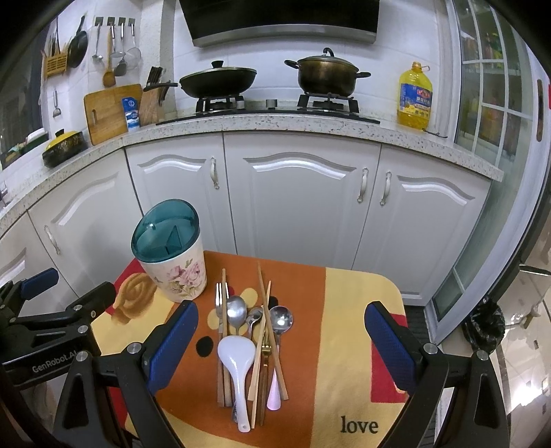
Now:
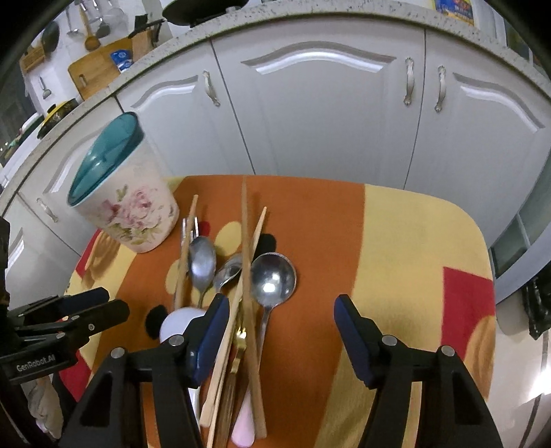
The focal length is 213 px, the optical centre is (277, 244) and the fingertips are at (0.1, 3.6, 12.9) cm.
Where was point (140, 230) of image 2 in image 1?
[189, 287]
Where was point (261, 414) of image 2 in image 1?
[284, 386]
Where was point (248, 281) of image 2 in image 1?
[269, 320]
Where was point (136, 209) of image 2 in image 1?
[192, 273]
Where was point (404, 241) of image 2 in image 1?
[348, 298]
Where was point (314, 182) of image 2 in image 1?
[296, 266]
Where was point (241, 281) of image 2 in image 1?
[263, 321]
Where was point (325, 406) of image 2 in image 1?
[316, 379]
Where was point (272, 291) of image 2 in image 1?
[282, 324]
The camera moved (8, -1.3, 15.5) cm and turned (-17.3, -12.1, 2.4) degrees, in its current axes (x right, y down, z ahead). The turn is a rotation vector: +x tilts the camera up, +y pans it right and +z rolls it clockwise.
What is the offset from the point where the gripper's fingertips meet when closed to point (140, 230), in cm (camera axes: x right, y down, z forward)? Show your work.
Same point in image 1: (189, 287)
Lens distortion: too large to triangulate
Depth ≈ 19.9 cm
Right of the camera ≈ -15.1 cm
Down from the camera ≈ -1.6 cm
From the fingertips = (right, down, depth) - fingertips = (-15.1, -1.6, 19.9) - (0.1, 3.6, 12.9) = (-15.2, -5.2, 7.0) cm
Between the fingers? no
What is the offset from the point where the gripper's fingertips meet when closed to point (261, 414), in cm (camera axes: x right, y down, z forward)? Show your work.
Same point in image 1: (284, 386)
Lens distortion: noticeable, but triangulation still works here
Corrected for the turn = (284, 386) rotated by (17.3, 12.1, -2.4) degrees = (330, 308)
Parallax in y = 308 - 414 = -106 px
Pixels from centre = 308 - 244 = 64 px
Depth = (focal length · move down - pixels from centre · move ahead) / parallax = (213 · (-1.3) - 64 · 15.5) / (-106) = (-276.9 - 992) / (-106) = -1268.9 / (-106) = 12.0 cm
Right of the camera ≈ -1.2 cm
Down from the camera ≈ 12.5 cm
From the fingertips = (right, down, depth) - fingertips = (-1.2, 12.5, 12.0) - (0.1, 3.6, 12.9) = (-1.3, 8.9, -0.9) cm
Between the fingers? no
